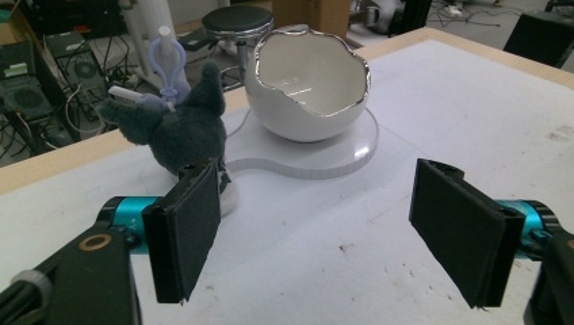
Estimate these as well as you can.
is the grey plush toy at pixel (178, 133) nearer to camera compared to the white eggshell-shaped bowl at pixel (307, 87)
yep

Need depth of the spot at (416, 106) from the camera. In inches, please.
Approximately 16.5 in.

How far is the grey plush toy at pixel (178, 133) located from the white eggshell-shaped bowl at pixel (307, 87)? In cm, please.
Approximately 19.2 cm.

